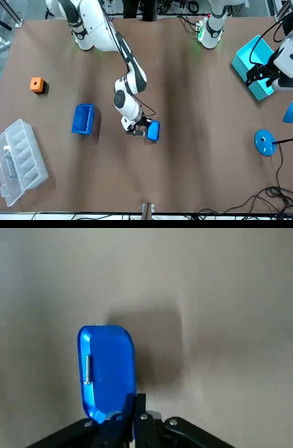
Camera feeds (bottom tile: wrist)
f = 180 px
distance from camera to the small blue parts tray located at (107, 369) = 0.165 m.
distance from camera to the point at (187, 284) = 0.179 m.
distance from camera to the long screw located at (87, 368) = 0.166 m.
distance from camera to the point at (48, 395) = 0.292 m.
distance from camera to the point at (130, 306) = 0.208 m.
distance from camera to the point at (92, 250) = 0.217 m.
